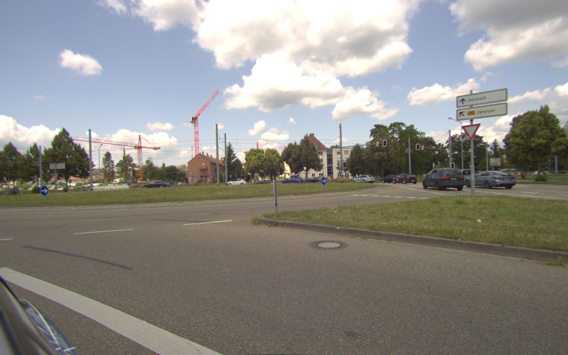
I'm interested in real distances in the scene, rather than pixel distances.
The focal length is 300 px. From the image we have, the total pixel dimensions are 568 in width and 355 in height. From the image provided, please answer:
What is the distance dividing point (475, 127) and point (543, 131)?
31.4 m

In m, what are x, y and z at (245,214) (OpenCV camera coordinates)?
(-1.23, 1.37, 10.80)

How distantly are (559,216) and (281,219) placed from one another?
21.3ft

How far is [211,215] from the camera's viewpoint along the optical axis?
1132 centimetres

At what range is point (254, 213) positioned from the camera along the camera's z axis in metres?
11.2

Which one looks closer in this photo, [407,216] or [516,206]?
[407,216]

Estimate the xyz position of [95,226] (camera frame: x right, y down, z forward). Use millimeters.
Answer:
(-5831, 1533, 9335)

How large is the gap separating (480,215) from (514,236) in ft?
8.29

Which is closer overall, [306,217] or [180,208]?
[306,217]

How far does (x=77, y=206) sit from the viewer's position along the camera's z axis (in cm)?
1626

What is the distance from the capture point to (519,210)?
789 cm

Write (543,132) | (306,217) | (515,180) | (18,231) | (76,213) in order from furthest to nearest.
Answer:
(543,132) > (515,180) > (76,213) > (18,231) > (306,217)

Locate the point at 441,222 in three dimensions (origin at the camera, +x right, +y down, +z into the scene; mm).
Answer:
(3637, 1009, 6631)

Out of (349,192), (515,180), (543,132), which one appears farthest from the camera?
(543,132)

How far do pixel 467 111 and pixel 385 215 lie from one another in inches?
372

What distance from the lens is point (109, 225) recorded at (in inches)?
376

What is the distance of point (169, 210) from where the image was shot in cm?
1322

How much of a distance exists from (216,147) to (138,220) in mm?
31046

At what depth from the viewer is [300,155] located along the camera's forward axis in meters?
74.4

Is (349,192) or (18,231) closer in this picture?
(18,231)

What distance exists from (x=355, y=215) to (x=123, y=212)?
34.7 ft

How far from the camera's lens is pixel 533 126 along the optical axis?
37.2m

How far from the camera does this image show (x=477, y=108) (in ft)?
45.2
